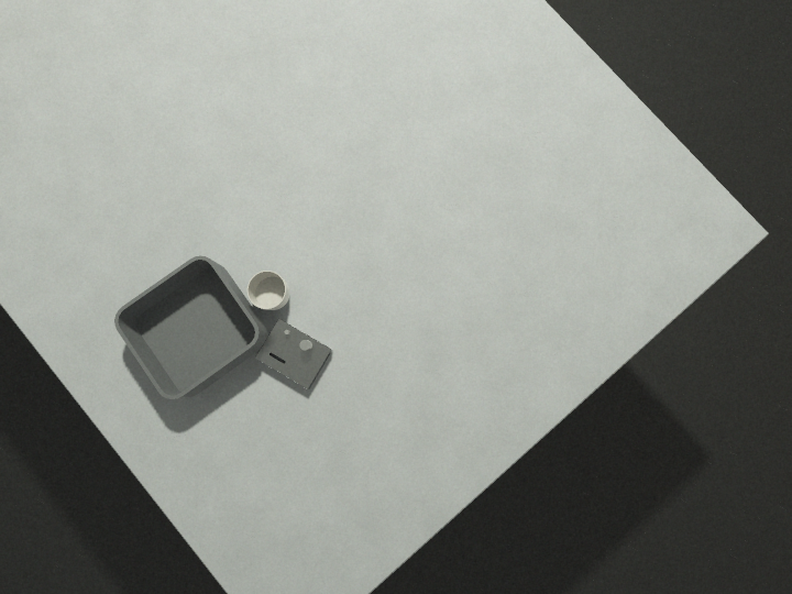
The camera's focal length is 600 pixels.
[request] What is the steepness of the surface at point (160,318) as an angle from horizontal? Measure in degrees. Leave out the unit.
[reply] 0
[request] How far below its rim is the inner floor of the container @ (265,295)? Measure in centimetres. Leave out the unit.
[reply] 3.4
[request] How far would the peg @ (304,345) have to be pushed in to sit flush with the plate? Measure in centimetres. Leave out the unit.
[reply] 2.0
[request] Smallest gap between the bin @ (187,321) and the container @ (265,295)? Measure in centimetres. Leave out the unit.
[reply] 0.8
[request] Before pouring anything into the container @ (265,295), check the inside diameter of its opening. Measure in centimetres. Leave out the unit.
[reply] 4.9
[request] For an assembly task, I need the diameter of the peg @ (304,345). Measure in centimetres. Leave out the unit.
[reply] 1.4
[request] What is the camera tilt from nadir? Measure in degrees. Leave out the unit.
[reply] 7
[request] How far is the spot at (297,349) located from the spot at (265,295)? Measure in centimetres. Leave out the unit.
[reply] 8.8
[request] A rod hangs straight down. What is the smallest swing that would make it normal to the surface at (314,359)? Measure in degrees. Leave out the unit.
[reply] 0
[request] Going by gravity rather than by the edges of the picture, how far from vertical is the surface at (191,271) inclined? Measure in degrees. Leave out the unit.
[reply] 1
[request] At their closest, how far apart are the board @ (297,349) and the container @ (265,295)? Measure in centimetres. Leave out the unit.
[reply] 1.3
